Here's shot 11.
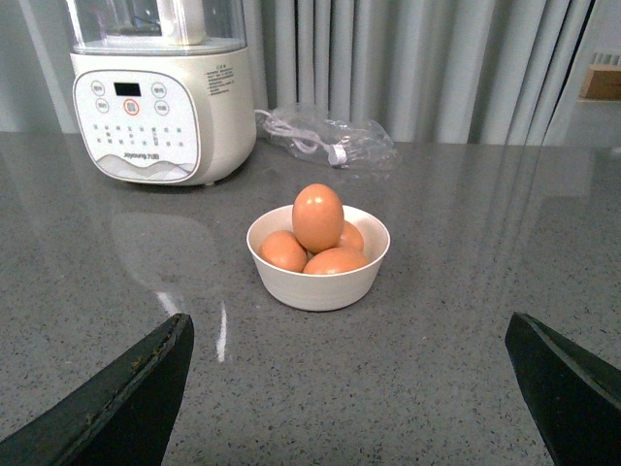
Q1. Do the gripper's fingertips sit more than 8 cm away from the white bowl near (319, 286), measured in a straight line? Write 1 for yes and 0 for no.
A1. 1

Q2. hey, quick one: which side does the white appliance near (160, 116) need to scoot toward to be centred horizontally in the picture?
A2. right

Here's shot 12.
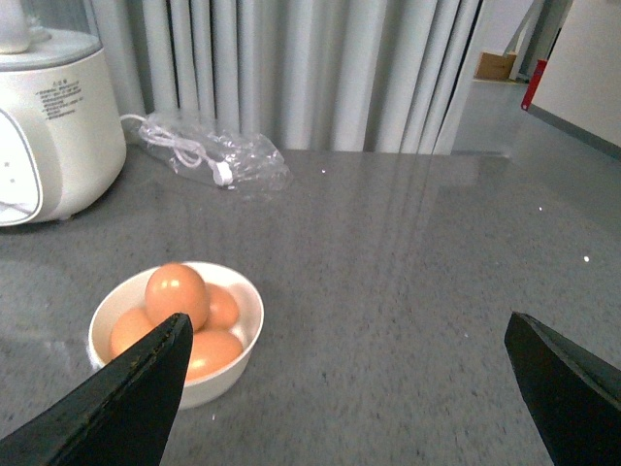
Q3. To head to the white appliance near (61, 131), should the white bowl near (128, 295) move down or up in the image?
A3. up

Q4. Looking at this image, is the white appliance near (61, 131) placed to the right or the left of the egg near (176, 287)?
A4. left

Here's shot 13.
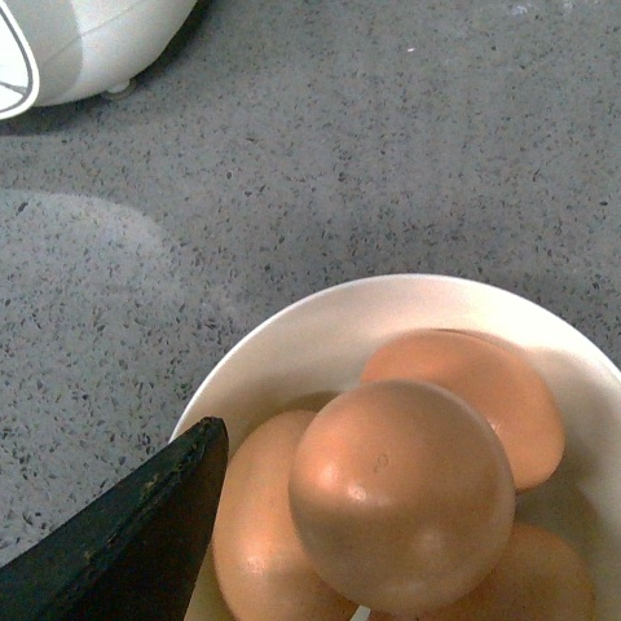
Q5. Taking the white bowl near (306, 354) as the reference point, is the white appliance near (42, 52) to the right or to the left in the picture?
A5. left

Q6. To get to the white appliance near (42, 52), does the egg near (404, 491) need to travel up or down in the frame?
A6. up

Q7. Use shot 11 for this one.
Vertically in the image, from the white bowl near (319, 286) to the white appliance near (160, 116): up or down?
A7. up

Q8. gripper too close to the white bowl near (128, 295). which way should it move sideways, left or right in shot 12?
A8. right

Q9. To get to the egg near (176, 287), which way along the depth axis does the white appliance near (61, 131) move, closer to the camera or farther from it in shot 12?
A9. closer

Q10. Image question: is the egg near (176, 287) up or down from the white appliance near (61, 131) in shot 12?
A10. down

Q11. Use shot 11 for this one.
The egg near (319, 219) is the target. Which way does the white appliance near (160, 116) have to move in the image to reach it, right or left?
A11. right

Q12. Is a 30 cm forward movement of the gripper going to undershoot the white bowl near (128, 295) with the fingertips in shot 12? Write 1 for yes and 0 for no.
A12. 0

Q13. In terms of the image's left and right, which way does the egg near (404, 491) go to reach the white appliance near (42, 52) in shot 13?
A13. left

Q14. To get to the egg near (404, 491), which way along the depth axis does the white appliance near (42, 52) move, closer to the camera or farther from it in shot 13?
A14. closer

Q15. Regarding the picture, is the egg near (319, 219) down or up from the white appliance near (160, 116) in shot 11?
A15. down

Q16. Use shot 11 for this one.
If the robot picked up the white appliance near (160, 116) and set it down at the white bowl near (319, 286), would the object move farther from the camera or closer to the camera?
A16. closer

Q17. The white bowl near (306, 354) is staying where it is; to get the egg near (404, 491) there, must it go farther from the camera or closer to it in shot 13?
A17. farther

